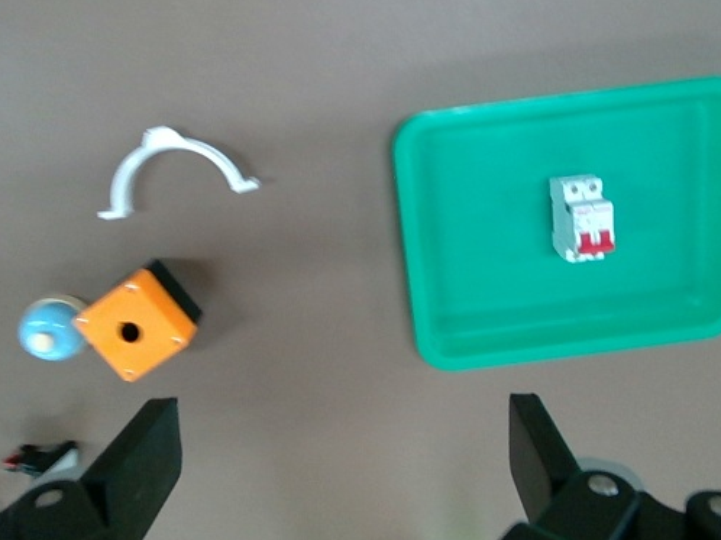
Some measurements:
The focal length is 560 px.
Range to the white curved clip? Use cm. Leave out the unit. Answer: 52.0
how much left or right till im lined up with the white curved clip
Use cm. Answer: left by 19.1
